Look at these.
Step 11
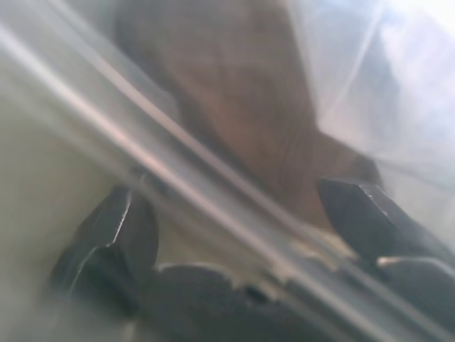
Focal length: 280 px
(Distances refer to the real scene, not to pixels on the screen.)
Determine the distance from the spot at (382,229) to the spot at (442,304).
about 2.0 cm
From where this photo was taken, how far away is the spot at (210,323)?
about 5.4 cm
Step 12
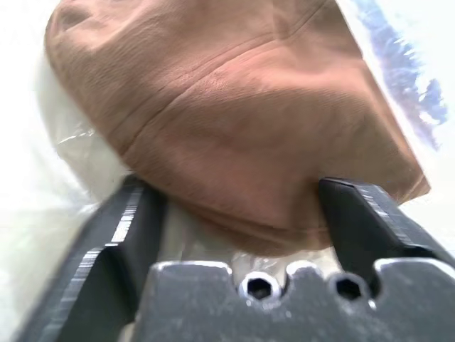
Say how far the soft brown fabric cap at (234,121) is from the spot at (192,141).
about 1.4 cm
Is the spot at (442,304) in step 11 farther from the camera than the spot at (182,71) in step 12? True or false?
false
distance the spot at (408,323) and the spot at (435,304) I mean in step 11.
about 0.7 cm
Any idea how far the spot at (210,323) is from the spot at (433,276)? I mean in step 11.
about 5.0 cm
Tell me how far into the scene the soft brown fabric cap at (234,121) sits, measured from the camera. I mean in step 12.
about 8.2 cm
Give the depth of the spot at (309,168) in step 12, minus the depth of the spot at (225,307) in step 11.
4.2 cm
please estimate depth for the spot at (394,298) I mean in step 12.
about 5.0 cm
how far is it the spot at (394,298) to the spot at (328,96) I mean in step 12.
about 6.6 cm
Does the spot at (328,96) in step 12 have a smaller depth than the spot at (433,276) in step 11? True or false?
false
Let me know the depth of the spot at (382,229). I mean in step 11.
about 7.2 cm
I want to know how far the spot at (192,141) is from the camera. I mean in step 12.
about 7.9 cm
